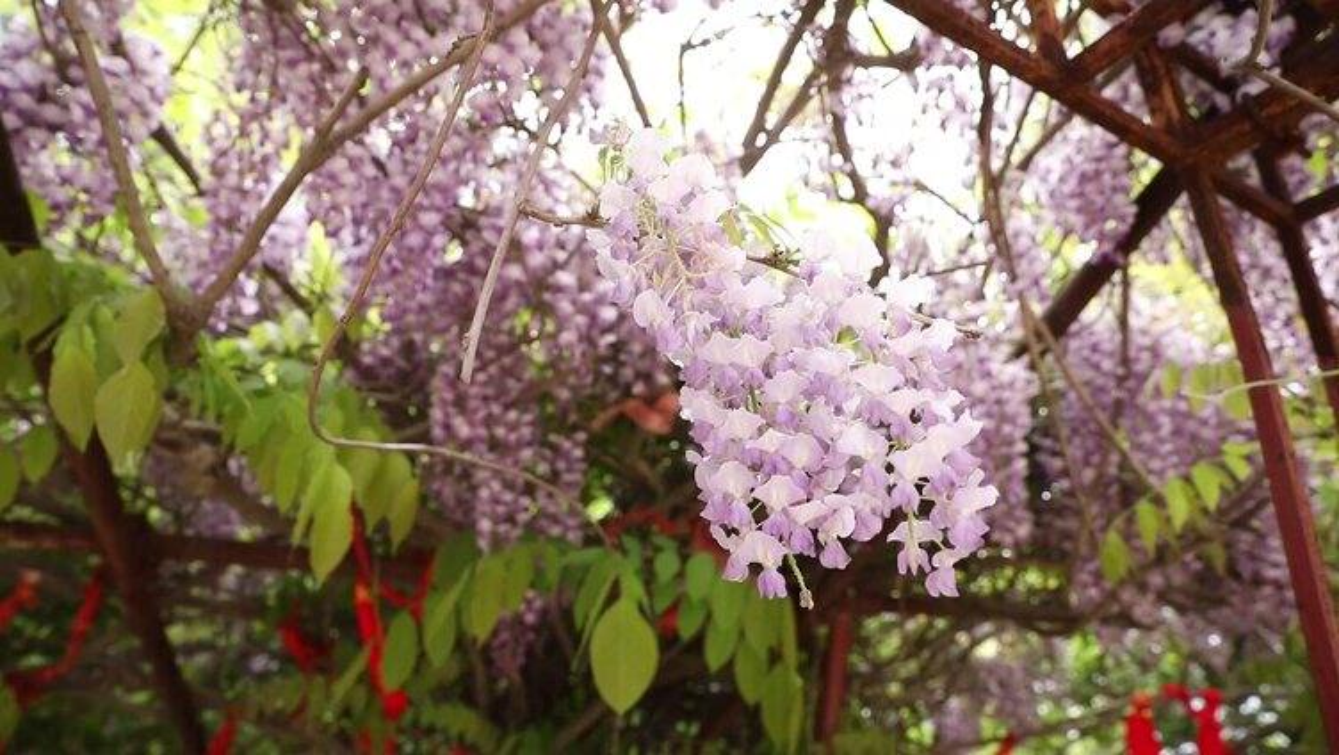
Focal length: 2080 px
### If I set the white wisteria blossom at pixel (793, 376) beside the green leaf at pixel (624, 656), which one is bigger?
The white wisteria blossom.

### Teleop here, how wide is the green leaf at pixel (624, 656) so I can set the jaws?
4.2cm.

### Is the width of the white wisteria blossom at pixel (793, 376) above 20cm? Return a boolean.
False

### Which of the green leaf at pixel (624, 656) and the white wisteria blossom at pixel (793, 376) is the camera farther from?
The green leaf.

